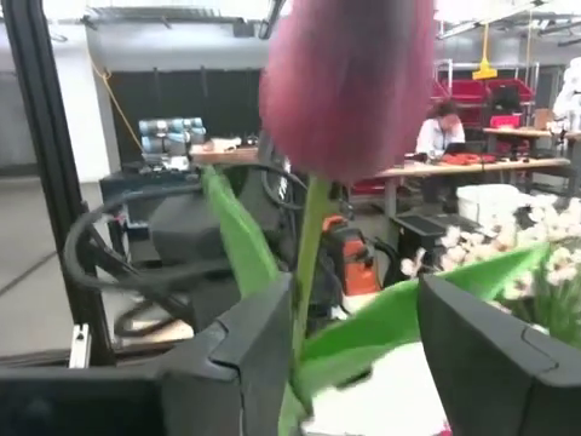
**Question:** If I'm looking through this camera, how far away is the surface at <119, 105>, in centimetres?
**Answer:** About 453.1 cm

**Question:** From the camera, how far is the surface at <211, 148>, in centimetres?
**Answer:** About 283.2 cm

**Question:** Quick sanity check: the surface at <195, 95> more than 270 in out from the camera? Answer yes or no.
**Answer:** No

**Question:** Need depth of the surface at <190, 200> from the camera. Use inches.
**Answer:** About 11.9 in

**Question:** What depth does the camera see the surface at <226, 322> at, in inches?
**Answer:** About 2.9 in

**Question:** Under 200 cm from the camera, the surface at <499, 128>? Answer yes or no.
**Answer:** No

